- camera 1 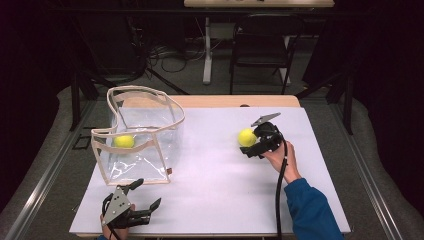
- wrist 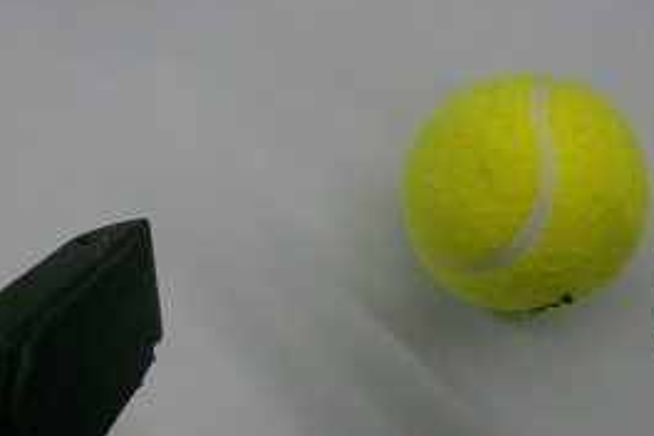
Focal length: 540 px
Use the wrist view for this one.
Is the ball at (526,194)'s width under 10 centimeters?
yes
